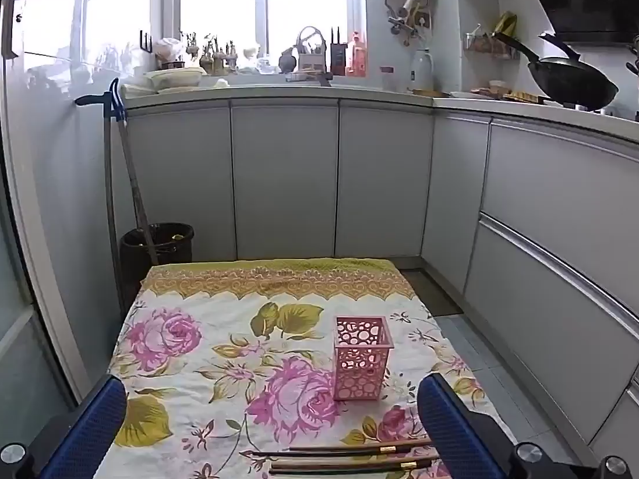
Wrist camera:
### Where along the depth axis is the black bin, counting from the camera? Measure in cm. Just the number.
111.5

### which one closer to camera, the pink perforated holder or the flowered cloth?
pink perforated holder

### Before I go further, how long is the pink perforated holder? Measure in cm. Just the number.
12.2

